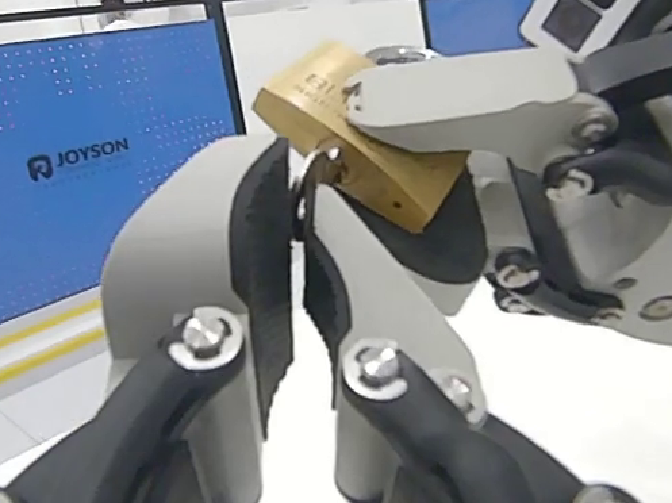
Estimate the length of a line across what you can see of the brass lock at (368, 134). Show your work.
Real size ≈ 4.7 cm
Endpoints: (291, 65), (444, 203)
Size in the image = √((444 - 291)² + (203 - 65)²) = 206 px
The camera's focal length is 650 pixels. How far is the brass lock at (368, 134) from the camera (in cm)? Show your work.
Distance = focal length · real size / size in the image = 650 · 4.7 / 206 = 14.8 cm
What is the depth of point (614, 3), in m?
0.215
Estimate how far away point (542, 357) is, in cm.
53.6
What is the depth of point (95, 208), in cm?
234.2
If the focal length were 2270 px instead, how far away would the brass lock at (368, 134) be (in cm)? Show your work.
Distance = focal length · real size / size in the image = 2270 · 4.7 / 206 = 51.8 cm
